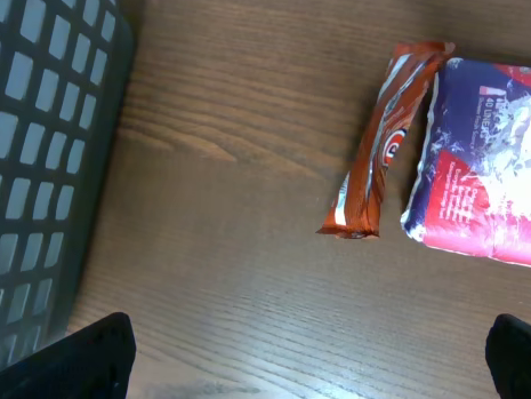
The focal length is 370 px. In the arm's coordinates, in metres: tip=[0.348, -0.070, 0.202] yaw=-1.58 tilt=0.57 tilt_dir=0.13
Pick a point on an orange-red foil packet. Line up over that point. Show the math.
Orange-red foil packet: pixel (418, 58)
Where the gripper would land: (331, 272)
Gap right in the picture ≈ 0.068 m
Gap up in the picture ≈ 0.167 m
Picture right, in the arm's axes = (cos(yaw), sin(yaw)) = (cos(-1.58), sin(-1.58)) = (-0.009, -1.000)
Picture up, in the arm's axes = (-sin(yaw), cos(yaw)) = (1.000, -0.009)
Move = gap right × picture right + gap up × picture up = 0.068 × (-0.009, -1.000) + 0.167 × (1.000, -0.009) = (0.166, -0.070) m
New position = tip + move = (0.348, -0.070) + (0.166, -0.070) = (0.514, -0.140) m
Distance to move = √(0.166² + (-0.070)²) = 0.180 m
Lined up before the move (within 0.02 m)? 0.180 ≥ 0.02, so no
